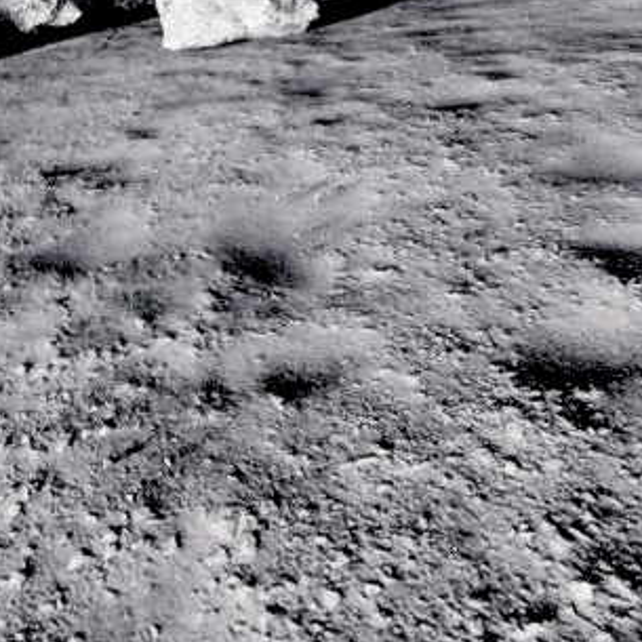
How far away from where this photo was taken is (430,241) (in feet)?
14.6

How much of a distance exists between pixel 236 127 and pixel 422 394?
4.95m

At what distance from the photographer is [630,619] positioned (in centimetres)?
225

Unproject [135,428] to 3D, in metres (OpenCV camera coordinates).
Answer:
(-0.89, 0.49, 3.57)

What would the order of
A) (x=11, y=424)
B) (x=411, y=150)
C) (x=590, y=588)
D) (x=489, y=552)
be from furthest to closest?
(x=411, y=150), (x=11, y=424), (x=489, y=552), (x=590, y=588)

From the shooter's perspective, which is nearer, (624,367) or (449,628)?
(449,628)

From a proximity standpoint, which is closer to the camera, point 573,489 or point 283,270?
point 573,489

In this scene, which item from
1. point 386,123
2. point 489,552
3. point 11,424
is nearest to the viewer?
point 489,552

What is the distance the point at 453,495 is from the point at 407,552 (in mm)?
299

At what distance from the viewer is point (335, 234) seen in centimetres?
481

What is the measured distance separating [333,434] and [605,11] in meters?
8.48

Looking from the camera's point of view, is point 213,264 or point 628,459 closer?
point 628,459

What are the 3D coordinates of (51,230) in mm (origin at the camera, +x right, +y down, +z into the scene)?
(-2245, -810, 5918)

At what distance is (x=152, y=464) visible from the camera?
3.34 meters

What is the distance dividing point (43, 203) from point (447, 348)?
4.59m

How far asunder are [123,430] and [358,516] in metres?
1.37

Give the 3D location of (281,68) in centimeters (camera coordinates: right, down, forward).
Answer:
(-57, -367, 940)

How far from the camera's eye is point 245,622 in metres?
2.60

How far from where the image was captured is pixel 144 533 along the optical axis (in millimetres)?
3022

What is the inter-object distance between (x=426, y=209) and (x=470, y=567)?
9.38 ft

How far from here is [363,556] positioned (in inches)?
105

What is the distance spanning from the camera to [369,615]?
8.18 feet

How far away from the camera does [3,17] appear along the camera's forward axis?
1676cm
